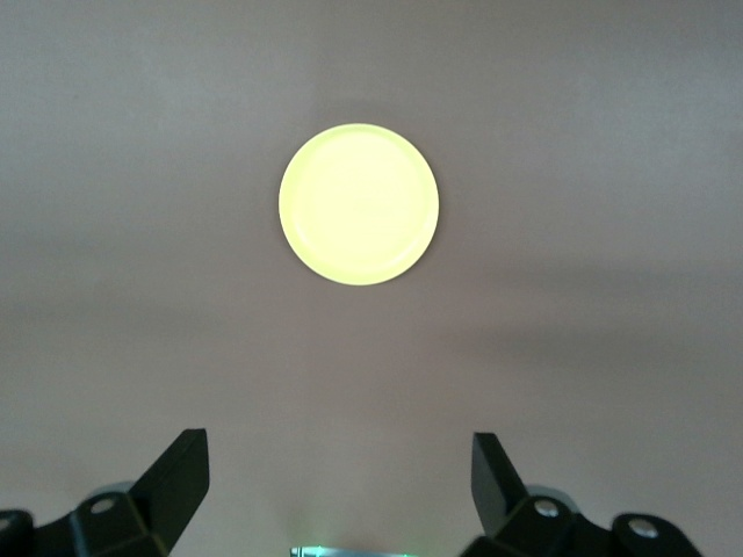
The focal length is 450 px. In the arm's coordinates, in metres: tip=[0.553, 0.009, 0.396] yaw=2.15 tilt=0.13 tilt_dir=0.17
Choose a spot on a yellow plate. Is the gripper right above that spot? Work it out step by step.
Yellow plate: pixel (356, 196)
Going straight down, the gripper lands at: (378, 253)
Error right in the image ≈ -0.026 m
Error up in the image ≈ 0.068 m
Image right, in the arm's axes = (cos(yaw), sin(yaw)) = (cos(2.15), sin(2.15)) = (-0.547, 0.837)
Image up, in the arm's axes = (-sin(yaw), cos(yaw)) = (-0.837, -0.547)
Move = error right × image right + error up × image up = -0.026 × (-0.547, 0.837) + 0.068 × (-0.837, -0.547) = (-0.043, -0.059) m
New position = tip + move = (0.553, 0.009) + (-0.043, -0.059) = (0.510, -0.050) m
Length of the move = √((-0.043)² + (-0.059)²) = 0.073 m
Lined up (within 0.02 m)? 0.073 ≥ 0.02, so no
